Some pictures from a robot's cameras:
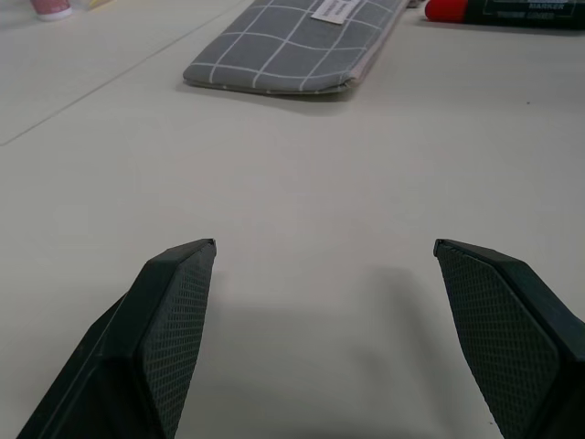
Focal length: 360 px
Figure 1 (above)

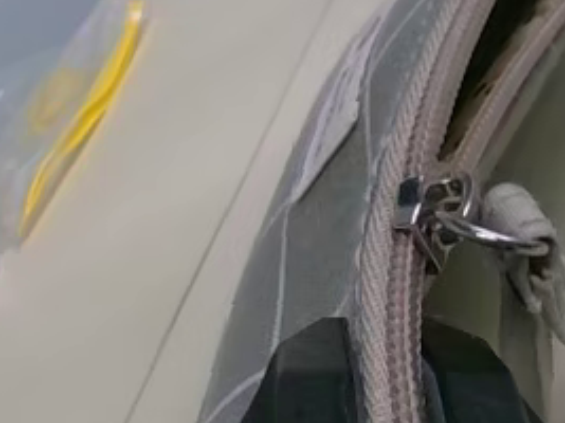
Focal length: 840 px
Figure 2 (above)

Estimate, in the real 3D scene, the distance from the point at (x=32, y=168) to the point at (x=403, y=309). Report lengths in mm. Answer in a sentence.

The estimated distance from the point at (x=403, y=309) to the point at (x=32, y=168) is 486 millimeters.

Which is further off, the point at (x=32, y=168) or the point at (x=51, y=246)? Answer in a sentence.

Of the point at (x=32, y=168) and the point at (x=51, y=246), the one with the larger depth is the point at (x=32, y=168).

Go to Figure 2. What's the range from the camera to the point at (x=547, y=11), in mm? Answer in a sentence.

The range from the camera to the point at (x=547, y=11) is 130 millimeters.

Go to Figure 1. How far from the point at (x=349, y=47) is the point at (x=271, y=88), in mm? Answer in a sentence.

The 3D distance between the point at (x=271, y=88) and the point at (x=349, y=47) comes to 68 millimeters.

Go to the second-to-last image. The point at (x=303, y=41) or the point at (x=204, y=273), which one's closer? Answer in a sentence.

In the comparison between the point at (x=204, y=273) and the point at (x=303, y=41), the closer to the camera is the point at (x=204, y=273).

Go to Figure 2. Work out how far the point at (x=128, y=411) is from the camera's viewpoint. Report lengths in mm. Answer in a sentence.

The estimated depth of the point at (x=128, y=411) from the camera is 263 millimeters.

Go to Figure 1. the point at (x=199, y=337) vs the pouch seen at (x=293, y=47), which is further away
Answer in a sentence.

Comparing the point at (x=199, y=337) with the pouch seen at (x=293, y=47), the object at greater depth is the pouch seen at (x=293, y=47).

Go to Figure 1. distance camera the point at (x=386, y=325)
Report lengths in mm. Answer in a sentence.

Seen from the camera, the point at (x=386, y=325) lies at a depth of 114 millimeters.

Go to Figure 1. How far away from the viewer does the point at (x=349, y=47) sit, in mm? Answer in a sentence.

The z-distance from the camera to the point at (x=349, y=47) is 255 millimeters.

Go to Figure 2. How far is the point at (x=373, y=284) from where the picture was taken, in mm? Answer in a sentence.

The range from the camera to the point at (x=373, y=284) is 84 millimeters.

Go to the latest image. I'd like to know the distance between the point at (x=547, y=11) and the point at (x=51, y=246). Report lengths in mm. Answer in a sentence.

The point at (x=51, y=246) lies at a distance from the point at (x=547, y=11) of about 348 millimeters.

